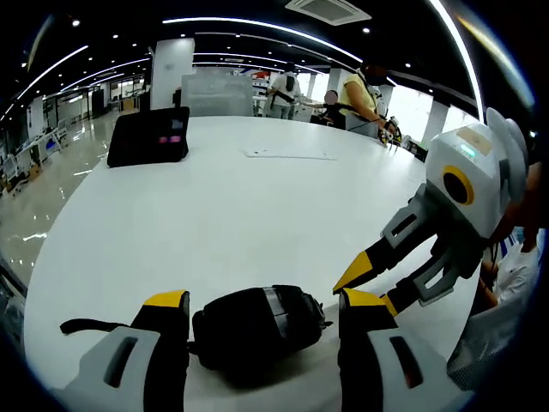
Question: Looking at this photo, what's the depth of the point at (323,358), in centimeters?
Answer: 13 cm

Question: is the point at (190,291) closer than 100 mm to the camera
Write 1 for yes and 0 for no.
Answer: 0

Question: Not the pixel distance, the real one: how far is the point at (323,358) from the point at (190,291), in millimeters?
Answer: 154 mm

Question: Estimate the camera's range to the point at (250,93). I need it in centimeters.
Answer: 100 cm

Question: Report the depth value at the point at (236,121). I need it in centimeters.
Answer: 82 cm

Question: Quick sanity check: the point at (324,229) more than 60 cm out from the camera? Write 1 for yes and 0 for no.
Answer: 0

